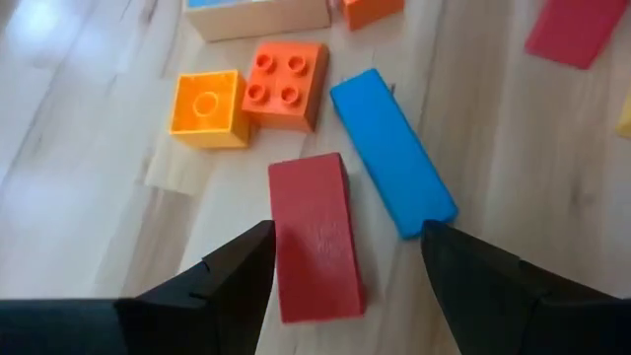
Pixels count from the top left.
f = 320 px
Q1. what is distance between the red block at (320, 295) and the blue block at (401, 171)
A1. 6cm.

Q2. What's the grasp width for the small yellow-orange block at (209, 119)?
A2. 3cm.

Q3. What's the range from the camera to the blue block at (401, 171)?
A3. 13cm.

